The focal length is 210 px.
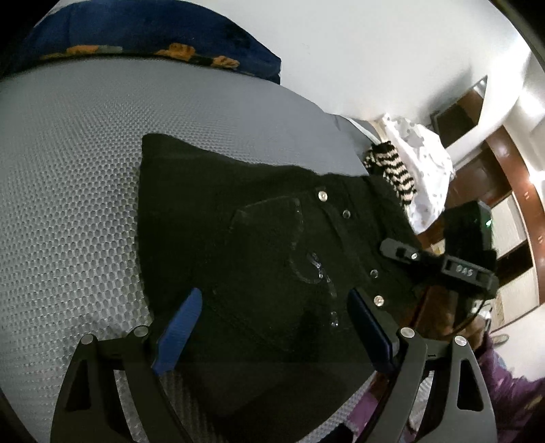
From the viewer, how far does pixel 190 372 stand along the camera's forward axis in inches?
4.00

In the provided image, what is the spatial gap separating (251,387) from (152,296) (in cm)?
8.7

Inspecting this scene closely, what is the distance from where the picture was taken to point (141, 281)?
4.69 inches

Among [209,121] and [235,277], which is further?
[209,121]

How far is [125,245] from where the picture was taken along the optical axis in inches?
4.82

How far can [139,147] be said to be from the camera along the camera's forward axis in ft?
0.53

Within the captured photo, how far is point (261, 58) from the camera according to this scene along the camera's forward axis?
35.0 centimetres

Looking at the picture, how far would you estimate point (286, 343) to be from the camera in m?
0.13

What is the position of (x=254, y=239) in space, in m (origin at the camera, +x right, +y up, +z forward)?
(-0.012, -0.005, 0.152)

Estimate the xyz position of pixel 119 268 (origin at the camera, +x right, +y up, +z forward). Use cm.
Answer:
(-10.3, -2.5, 11.3)

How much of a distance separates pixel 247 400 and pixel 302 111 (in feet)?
1.80

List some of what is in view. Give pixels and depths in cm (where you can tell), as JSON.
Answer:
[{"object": "grey bed", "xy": [68, 204]}, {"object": "black pants", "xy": [258, 238], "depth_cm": 15.4}]

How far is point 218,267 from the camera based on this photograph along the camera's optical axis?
13.5 cm

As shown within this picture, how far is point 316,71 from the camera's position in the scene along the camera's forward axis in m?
0.50

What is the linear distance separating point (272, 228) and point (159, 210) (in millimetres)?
86

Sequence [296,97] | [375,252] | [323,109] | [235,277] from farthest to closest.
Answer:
[323,109] > [296,97] > [375,252] > [235,277]

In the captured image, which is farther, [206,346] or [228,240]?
[228,240]
